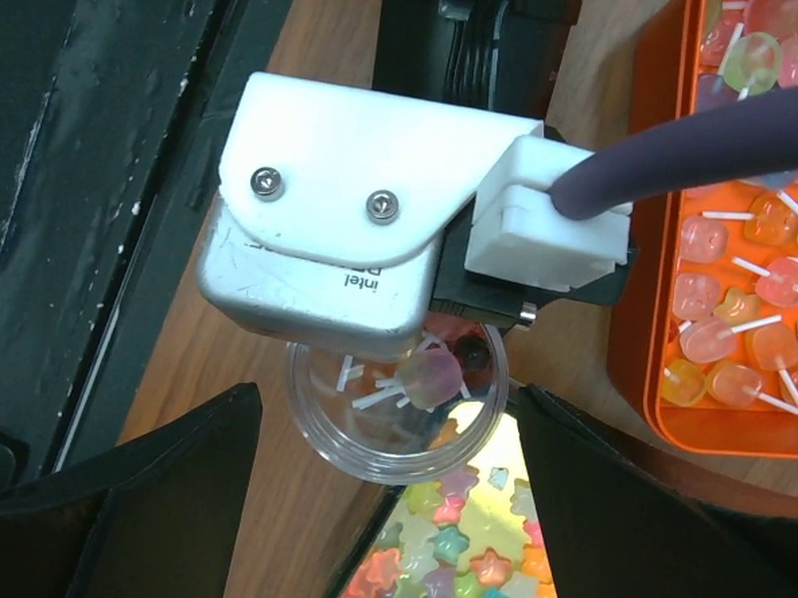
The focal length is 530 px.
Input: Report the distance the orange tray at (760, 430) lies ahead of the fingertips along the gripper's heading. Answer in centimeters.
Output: Looking down the gripper's axis, the fingertips are behind the orange tray at (760, 430) by 3.1 cm.
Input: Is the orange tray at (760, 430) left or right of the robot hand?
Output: Relative to the end effector, the orange tray at (760, 430) falls on the right.
